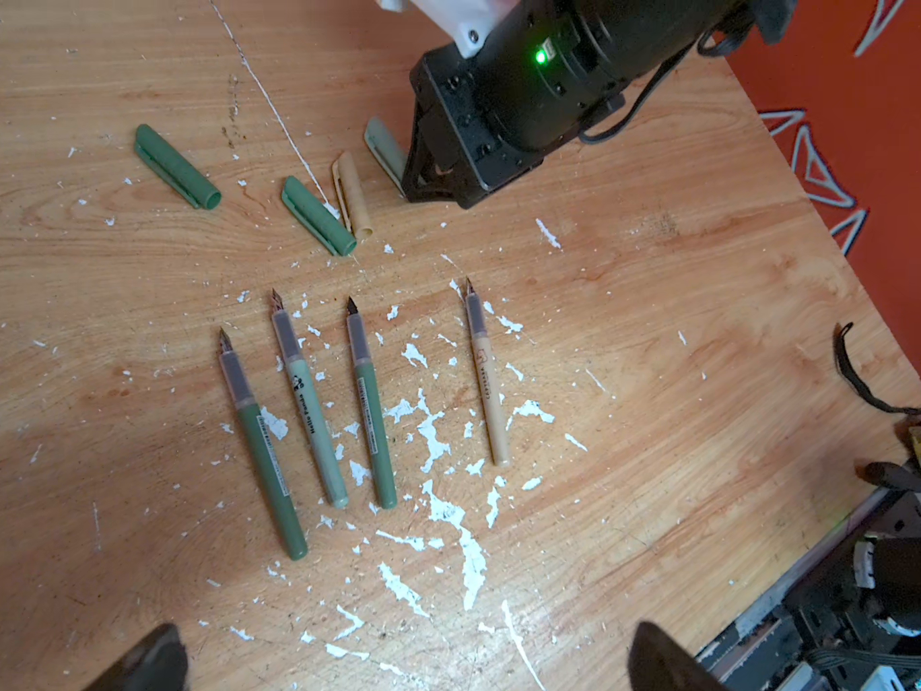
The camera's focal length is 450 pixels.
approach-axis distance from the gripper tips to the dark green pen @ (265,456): 13.7 cm.
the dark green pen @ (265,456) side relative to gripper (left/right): Left.
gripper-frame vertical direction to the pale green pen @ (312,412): Down.
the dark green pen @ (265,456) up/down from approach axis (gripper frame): Down: 4.9 cm.
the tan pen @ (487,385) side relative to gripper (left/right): Right.
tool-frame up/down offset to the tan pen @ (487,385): Down: 4.2 cm.
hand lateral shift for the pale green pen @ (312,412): Left: 4.8 cm.
